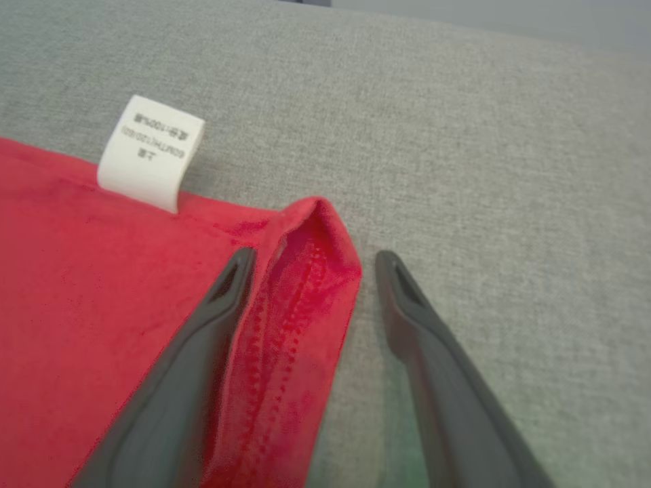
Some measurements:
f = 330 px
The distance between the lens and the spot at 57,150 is 11.7 centimetres.
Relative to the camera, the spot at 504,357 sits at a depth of 9.3 centimetres.
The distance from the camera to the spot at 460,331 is 9.5 centimetres.
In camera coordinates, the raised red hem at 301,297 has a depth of 9.5 centimetres.
